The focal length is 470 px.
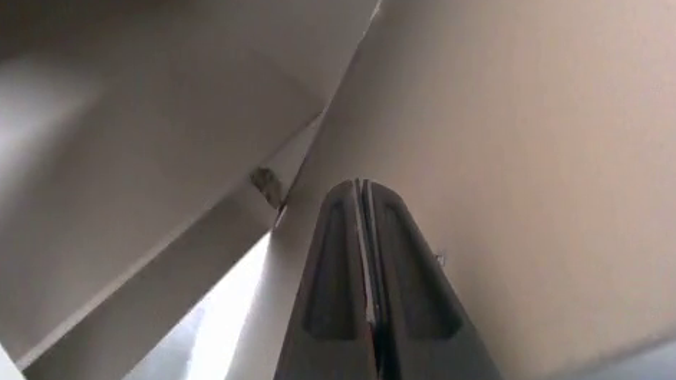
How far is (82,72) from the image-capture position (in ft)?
1.202

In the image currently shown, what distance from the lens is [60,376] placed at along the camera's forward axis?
0.462m

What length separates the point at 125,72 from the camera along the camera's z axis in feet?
1.256

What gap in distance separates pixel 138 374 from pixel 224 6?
1.511 feet

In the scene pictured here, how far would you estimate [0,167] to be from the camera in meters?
0.297

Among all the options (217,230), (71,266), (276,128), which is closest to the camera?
(71,266)

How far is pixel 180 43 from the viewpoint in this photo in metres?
0.427

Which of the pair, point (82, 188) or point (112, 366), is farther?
point (112, 366)

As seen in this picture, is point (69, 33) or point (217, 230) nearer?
point (69, 33)

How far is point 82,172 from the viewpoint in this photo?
0.319m

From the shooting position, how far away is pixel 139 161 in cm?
34.3

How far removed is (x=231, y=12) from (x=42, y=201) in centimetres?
24.7

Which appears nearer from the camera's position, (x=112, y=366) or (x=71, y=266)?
(x=71, y=266)

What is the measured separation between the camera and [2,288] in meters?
0.260

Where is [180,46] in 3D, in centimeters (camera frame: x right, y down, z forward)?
(-14.2, -12.8, 42.5)

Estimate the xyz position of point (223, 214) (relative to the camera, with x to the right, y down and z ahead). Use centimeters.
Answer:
(-15.8, 3.4, 63.9)

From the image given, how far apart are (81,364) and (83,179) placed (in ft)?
0.878

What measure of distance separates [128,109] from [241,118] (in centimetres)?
9.2

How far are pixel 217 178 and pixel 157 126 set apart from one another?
0.063 meters

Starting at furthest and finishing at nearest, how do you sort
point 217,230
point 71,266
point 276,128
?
point 217,230
point 276,128
point 71,266

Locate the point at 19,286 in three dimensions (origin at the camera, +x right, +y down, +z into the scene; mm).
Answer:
(-186, 56, 264)

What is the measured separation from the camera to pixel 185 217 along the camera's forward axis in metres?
0.337

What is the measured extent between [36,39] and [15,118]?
0.273 ft
